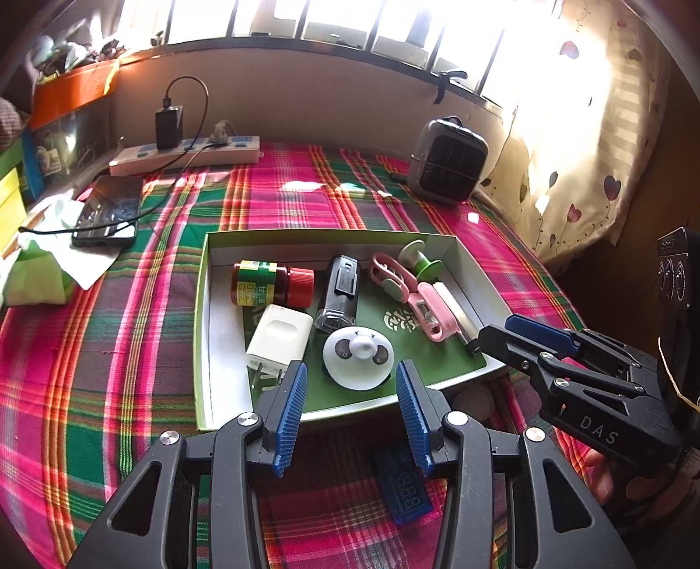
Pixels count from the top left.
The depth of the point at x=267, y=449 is 69 millimeters.
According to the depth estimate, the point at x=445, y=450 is 68 millimeters from the camera.
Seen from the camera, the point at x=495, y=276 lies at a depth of 307 millimeters.
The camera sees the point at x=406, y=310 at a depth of 224 millimeters.
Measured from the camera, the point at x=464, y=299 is 255 millimeters away.
